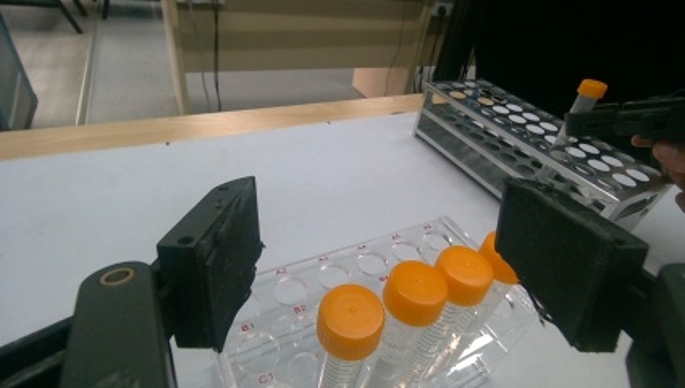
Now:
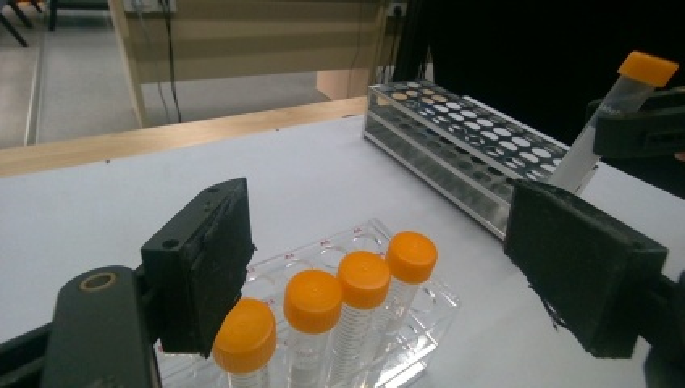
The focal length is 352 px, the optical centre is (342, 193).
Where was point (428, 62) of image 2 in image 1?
[471, 64]
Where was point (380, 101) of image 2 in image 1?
[436, 98]
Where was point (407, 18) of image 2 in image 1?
[453, 18]
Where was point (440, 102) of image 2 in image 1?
[500, 103]
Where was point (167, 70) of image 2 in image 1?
[211, 60]
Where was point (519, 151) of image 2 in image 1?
[588, 158]
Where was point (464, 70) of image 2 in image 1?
[509, 74]
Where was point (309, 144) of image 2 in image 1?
[360, 139]
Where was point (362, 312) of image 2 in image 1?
[458, 310]
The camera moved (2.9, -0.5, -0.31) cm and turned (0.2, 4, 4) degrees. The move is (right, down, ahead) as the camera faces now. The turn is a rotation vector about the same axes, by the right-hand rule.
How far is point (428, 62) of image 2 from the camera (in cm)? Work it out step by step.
Same point in image 1: (471, 64)
Lens distortion: small
With the camera's turn undone = (471, 64) rotated by (-0.2, -4, -4) degrees = (435, 61)
Shift in x = 435 − 428 = 7 px, too small to triangulate
Depth by eye ≈ 157.6 cm
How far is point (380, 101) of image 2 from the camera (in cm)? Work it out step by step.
Same point in image 1: (436, 98)
Lens distortion: small
With the camera's turn undone = (436, 98) rotated by (-0.2, -4, -4) degrees = (403, 95)
Shift in x = 403 − 380 = 23 px
Pixels from centre = 403 − 342 = 61 px
Depth = (focal length × move right − pixels from centre × move ahead) / shift = (352 × 2.9 − 61 × (-0.31)) / 23 = (1020.8 − (-18.91)) / 23 = 1039.71 / 23 = 45.2 cm
